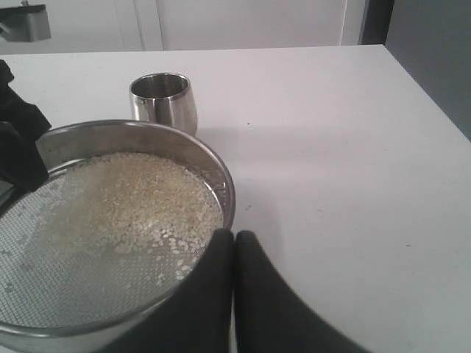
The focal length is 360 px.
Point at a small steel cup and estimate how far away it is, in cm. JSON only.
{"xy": [163, 99], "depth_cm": 38.6}
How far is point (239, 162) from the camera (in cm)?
41.6
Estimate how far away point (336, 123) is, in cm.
47.6
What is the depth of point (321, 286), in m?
0.28
